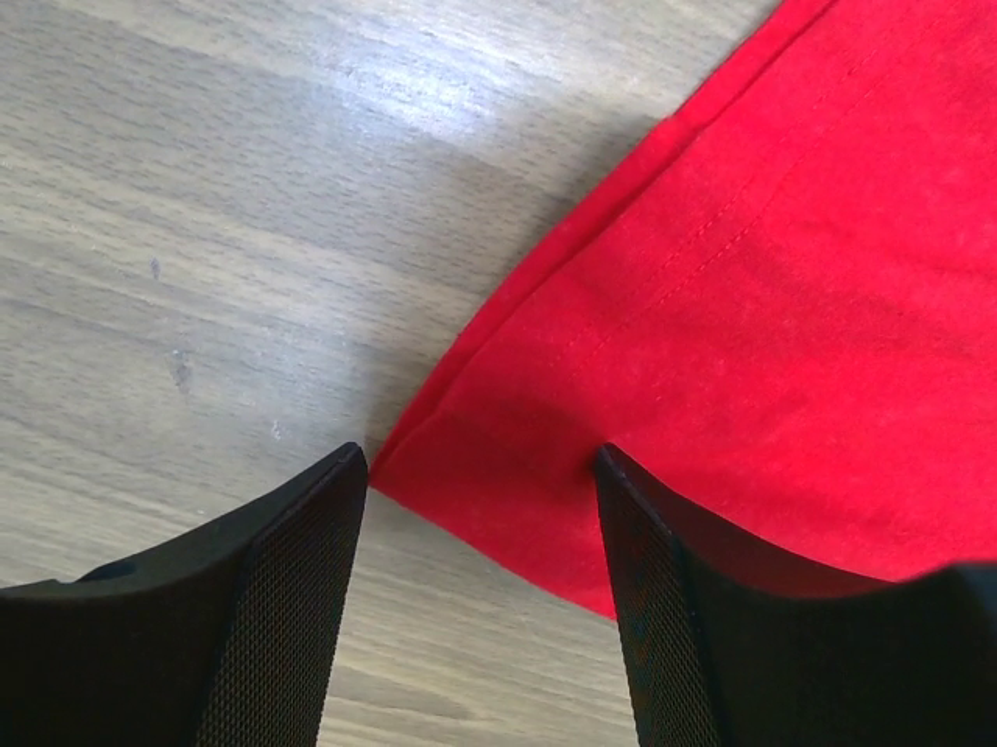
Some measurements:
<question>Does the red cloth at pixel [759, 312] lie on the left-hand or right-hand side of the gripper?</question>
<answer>Right.</answer>
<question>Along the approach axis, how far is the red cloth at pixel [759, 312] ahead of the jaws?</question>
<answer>0.022m.</answer>
